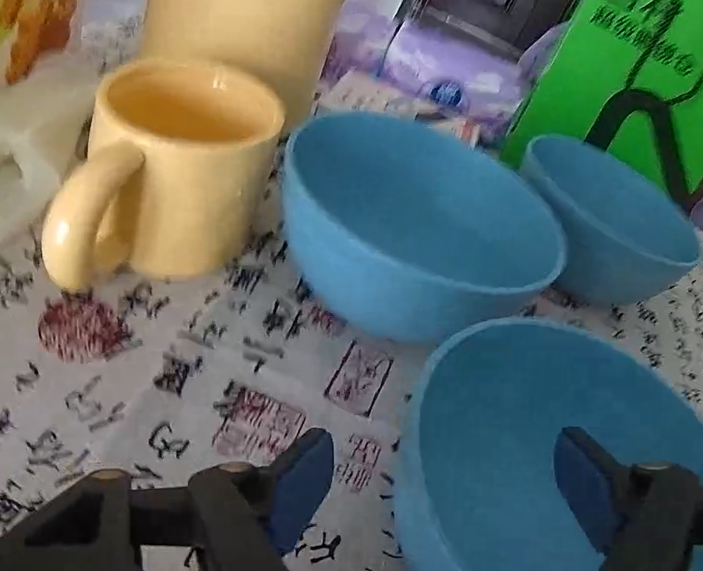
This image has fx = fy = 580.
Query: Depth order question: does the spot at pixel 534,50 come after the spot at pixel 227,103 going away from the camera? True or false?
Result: true
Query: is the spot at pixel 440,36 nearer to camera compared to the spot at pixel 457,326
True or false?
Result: false
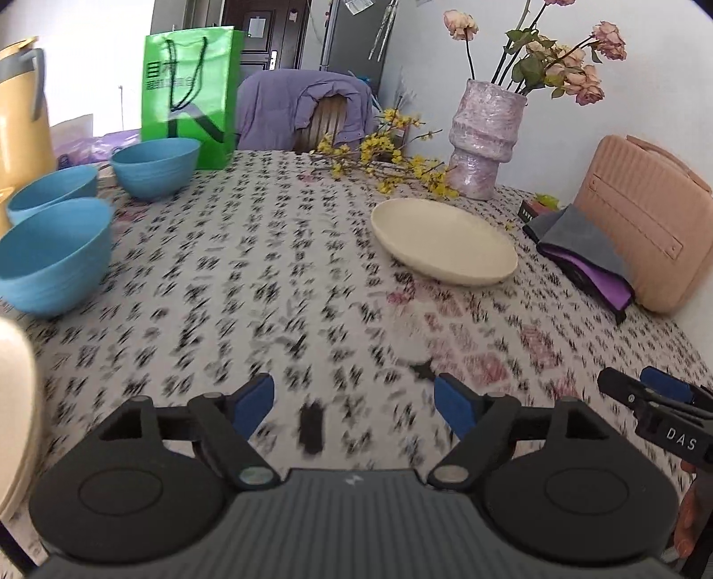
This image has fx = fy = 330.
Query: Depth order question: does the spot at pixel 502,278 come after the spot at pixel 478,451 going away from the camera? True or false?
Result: true
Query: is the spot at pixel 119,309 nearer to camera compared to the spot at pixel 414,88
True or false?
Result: true
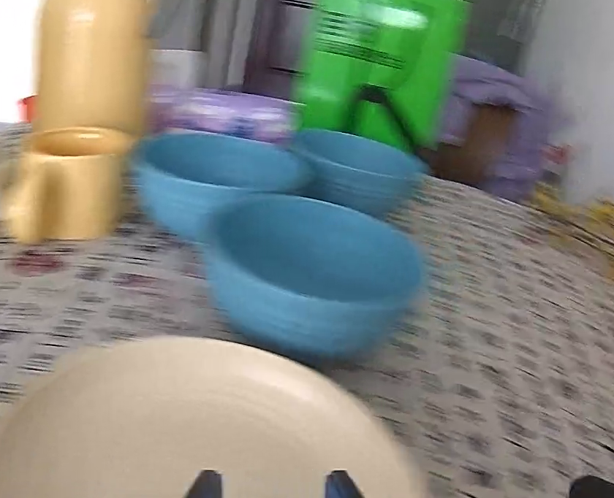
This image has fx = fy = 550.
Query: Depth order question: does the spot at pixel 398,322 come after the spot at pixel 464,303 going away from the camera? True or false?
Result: false
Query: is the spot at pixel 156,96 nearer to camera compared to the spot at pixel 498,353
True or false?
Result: false
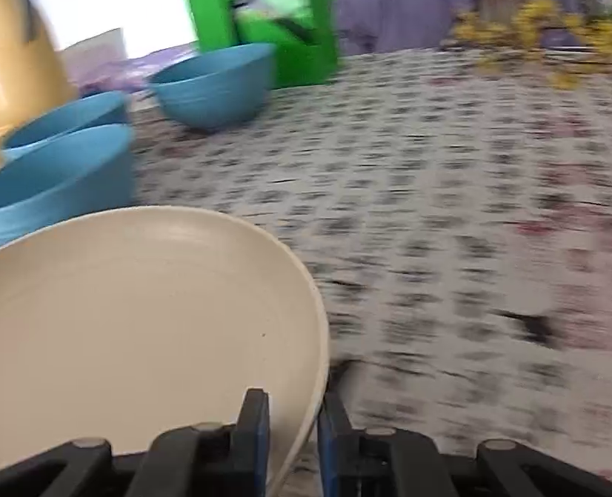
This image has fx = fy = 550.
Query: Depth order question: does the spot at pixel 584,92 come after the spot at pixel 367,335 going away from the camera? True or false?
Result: true
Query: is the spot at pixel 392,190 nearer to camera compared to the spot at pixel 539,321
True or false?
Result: false
